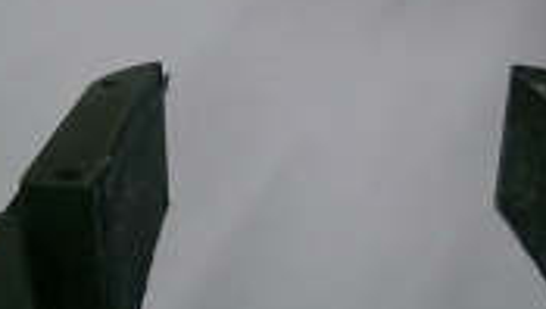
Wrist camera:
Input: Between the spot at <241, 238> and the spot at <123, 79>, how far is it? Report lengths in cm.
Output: 8.7 cm.
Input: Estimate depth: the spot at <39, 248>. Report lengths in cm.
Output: 7.3 cm.
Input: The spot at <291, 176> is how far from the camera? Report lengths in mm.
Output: 187 mm.
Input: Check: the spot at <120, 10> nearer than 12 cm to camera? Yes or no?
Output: No.
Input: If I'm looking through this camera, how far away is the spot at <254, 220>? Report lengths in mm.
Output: 180 mm.
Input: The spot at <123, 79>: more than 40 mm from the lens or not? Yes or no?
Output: Yes.
